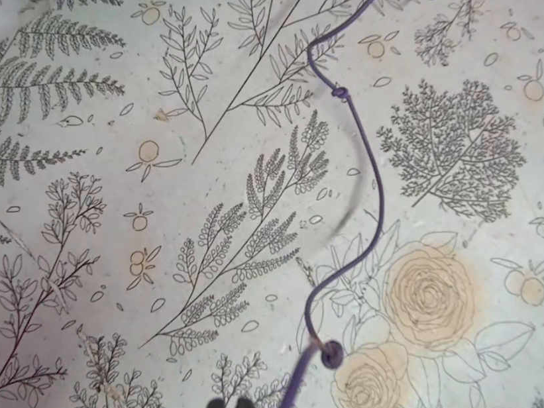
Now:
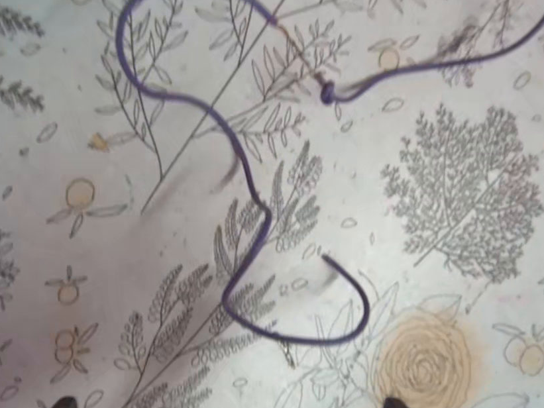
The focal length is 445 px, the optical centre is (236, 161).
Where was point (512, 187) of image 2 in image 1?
[493, 142]
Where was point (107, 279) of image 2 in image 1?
[167, 213]
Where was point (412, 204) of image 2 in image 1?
[405, 157]
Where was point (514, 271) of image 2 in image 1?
[504, 213]
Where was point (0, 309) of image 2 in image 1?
[93, 233]
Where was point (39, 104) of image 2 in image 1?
[121, 91]
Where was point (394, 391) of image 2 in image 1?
[404, 313]
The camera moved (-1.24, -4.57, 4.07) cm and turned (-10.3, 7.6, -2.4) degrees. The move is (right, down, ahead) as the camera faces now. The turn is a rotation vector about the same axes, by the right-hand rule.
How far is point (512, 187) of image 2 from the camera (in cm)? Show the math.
Match in image 1: (493, 142)
Lens distortion: small
With the camera's turn undone = (493, 142) rotated by (10.3, -7.6, 2.4) degrees = (426, 73)
Disparity in y = 73 - 187 = -114 px
Pixels from centre = 73 - 161 = -88 px
Depth = (focal length · move down - pixels from centre · move ahead) / disparity = (445 · (-4.57) - (-88) · 4.07) / (-114) = (-2033.65 - (-358.16)) / (-114) = -1675.49 / (-114) = 14.7 cm
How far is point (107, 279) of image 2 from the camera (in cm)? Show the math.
Match in image 1: (167, 213)
Lens distortion: small, but non-square pixels can throw off triangulation
Depth by eye ≈ 12.9 cm
